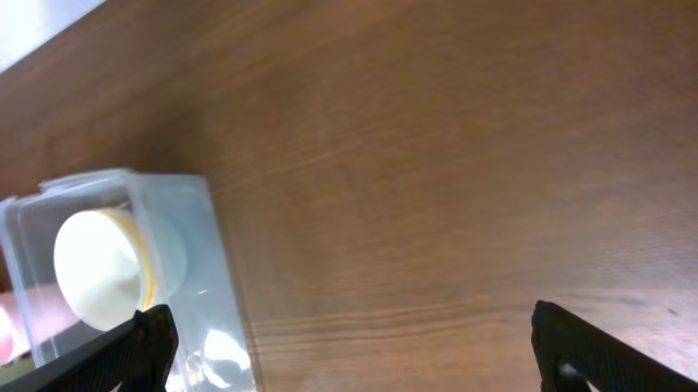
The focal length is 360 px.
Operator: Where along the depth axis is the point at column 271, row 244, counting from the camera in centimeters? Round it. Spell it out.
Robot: thirty-six centimetres
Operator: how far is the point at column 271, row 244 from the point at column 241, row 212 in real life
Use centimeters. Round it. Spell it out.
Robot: four centimetres
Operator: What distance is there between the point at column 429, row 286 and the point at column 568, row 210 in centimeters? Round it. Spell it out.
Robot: thirteen centimetres
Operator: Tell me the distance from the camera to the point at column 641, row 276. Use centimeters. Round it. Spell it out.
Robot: twenty-six centimetres
